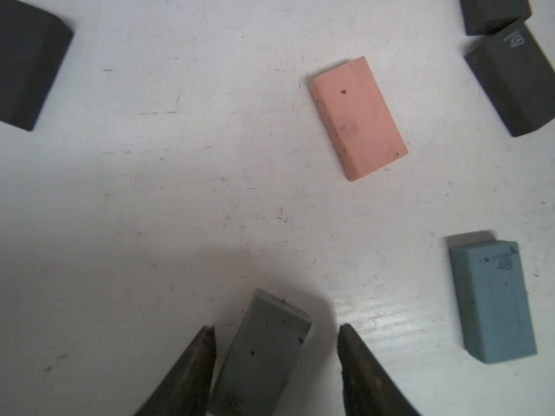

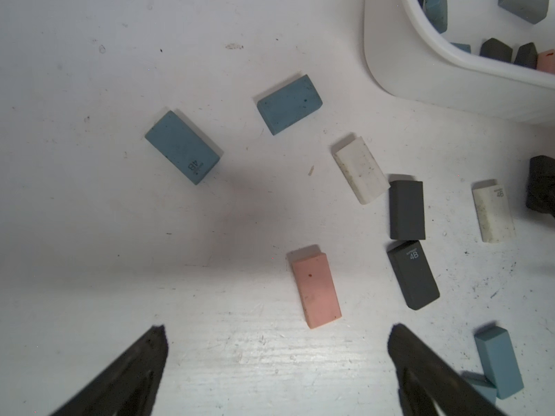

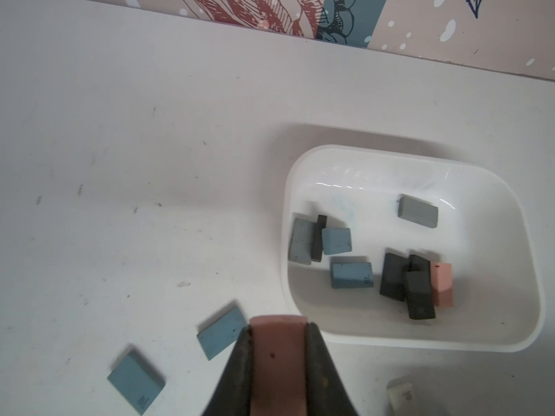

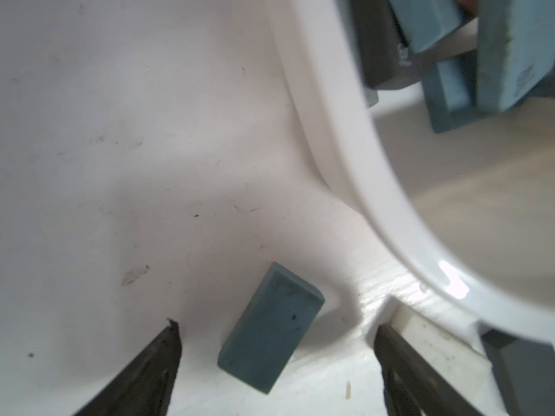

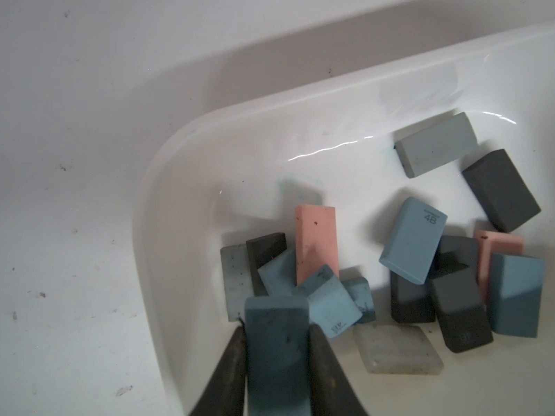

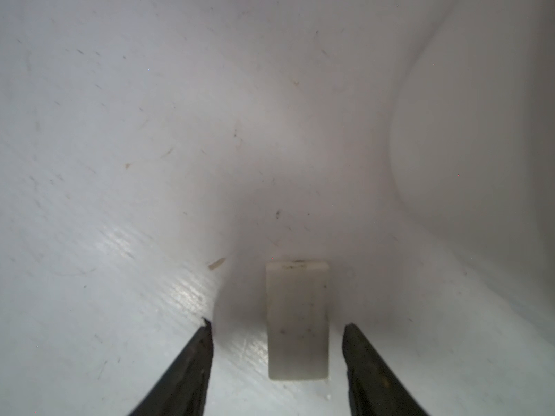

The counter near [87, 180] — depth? about 3.5 in
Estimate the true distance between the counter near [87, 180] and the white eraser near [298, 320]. about 3.8 in
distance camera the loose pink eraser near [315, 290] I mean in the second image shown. about 6.5 in
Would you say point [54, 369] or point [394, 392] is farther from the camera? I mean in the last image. point [54, 369]
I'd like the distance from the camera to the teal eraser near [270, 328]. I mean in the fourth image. about 3.7 in
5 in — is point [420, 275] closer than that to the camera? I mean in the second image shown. no
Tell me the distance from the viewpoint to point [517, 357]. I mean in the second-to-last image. about 5.9 in
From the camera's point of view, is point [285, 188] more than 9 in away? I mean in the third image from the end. no
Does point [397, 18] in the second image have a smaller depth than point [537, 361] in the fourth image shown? no
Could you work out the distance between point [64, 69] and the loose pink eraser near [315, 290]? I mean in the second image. about 8.8 in
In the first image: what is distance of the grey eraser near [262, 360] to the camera about 3.4 in
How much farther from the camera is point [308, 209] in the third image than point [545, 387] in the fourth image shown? 6.5 in
